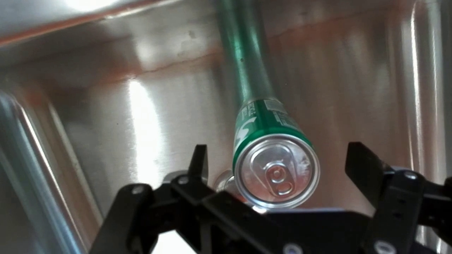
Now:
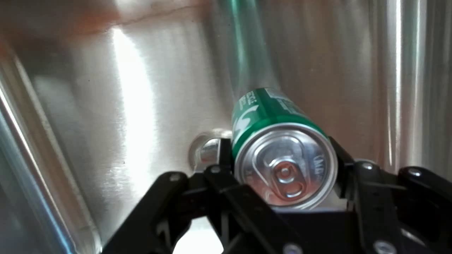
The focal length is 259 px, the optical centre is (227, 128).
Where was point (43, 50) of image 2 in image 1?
[75, 98]
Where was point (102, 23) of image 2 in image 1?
[129, 72]
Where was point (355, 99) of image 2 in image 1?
[372, 133]
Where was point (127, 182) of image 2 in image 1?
hidden
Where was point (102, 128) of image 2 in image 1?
[128, 167]
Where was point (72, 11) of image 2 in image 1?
[102, 62]
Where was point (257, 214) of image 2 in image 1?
on the gripper
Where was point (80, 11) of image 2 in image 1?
[109, 62]
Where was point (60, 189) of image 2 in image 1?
[87, 228]
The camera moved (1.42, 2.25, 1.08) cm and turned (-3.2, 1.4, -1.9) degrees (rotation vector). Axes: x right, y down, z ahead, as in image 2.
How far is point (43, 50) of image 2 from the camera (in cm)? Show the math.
Same point in image 1: (75, 98)
Lens distortion: small
Without the rotation = (75, 98) rotated by (3.2, -1.4, 1.9) degrees = (66, 77)
Shift in y = 77 − 50 = 27 px
Pixels from centre = 77 − 128 = -51 px
Depth = (focal length × move down − pixels from centre × move ahead) ÷ shift = (259 × 2.25 − (-51) × 1.08) ÷ 27 = (582.75 − (-55.08)) ÷ 27 = 637.83 ÷ 27 = 23.6 cm
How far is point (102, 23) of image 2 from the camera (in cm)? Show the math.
Same point in image 1: (129, 72)
Lens distortion: small
Without the rotation = (129, 72) rotated by (3.2, -1.4, 1.9) degrees = (122, 53)
Shift in y = 53 − 23 = 30 px
Pixels from centre = 53 − 128 = -75 px
Depth = (focal length × move down − pixels from centre × move ahead) ÷ shift = (259 × 2.25 − (-75) × 1.08) ÷ 30 = (582.75 − (-81)) ÷ 30 = 663.75 ÷ 30 = 22.1 cm
